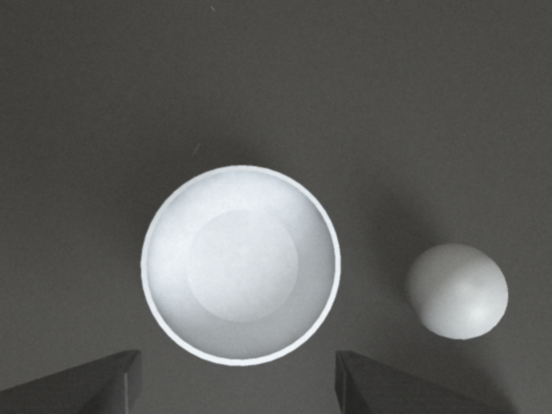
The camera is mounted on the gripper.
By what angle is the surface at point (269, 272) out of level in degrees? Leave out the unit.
0
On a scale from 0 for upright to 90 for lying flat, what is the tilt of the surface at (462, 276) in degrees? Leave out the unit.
67
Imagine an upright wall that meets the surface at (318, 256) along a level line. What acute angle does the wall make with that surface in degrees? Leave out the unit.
43
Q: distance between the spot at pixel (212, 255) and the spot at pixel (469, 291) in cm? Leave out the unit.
11.4
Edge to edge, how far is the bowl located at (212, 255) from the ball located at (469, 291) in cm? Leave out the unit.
3.3
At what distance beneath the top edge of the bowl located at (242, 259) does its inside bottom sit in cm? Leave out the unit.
2.0
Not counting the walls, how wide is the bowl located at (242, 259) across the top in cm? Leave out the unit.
8.2
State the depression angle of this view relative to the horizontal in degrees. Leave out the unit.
76
